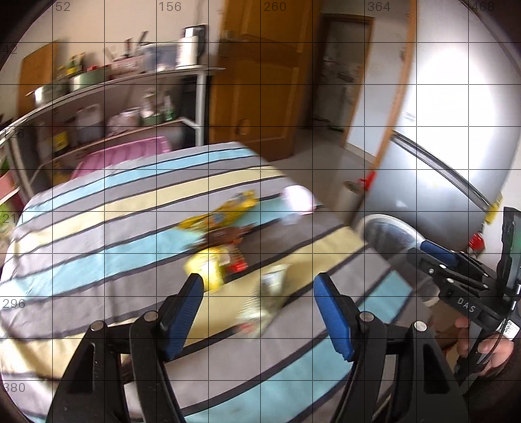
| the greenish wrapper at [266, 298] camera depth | 18 cm |
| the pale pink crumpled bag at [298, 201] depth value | 28 cm |
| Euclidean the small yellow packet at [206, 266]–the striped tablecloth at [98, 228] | 19 cm |
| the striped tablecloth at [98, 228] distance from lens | 22 cm |
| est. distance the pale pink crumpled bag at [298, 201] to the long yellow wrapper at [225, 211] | 11 cm |
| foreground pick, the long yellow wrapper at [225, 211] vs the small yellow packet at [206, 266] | The small yellow packet |
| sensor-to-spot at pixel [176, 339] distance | 7 cm |
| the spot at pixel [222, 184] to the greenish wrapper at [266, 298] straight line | 22 cm |
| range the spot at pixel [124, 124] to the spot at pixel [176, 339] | 124 cm |
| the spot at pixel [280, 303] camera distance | 19 cm |
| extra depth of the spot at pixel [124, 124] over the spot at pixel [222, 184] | 53 cm |
